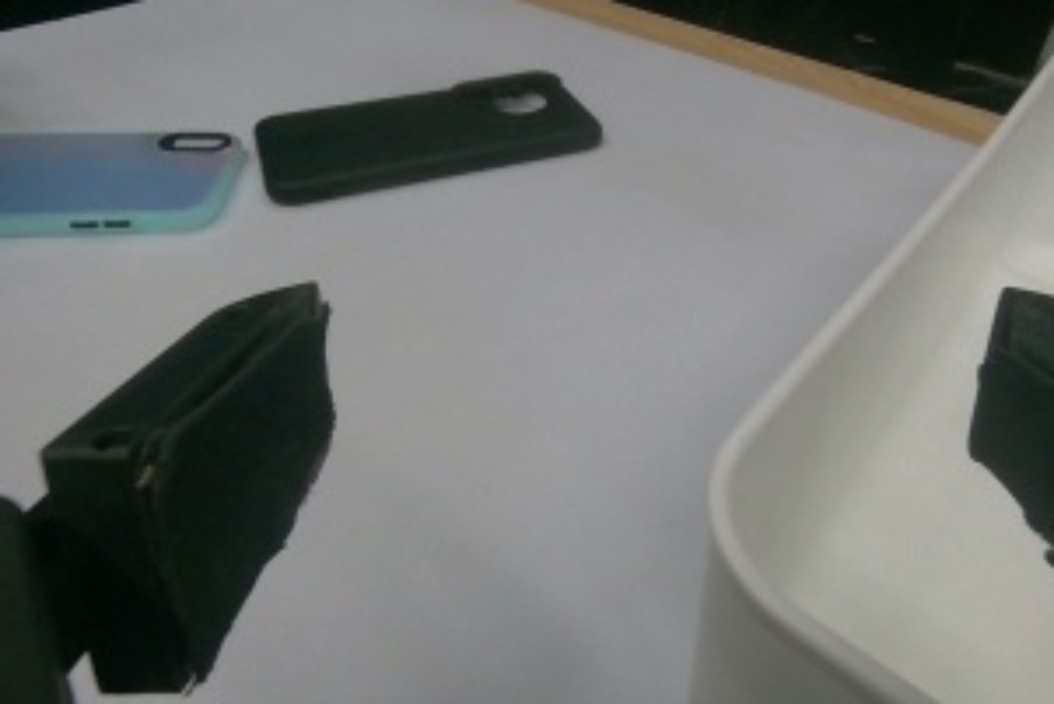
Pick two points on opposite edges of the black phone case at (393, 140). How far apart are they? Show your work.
Physical span ≈ 16.1 cm
Endpoints: (263, 164), (584, 105)
Apparent span = √((584 - 263)² + (164 - 105)²) = 326 px
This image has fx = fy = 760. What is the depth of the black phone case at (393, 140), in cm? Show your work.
Depth = focal length × physical span / apparent span = 760 × 16.1 / 326 = 37.5 cm
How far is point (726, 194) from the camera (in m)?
0.354
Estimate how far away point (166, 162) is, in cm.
35.5
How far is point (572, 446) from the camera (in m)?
0.235
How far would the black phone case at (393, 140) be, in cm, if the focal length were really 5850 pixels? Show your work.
Depth = focal length × physical span / apparent span = 5850 × 16.1 / 326 = 288.9 cm
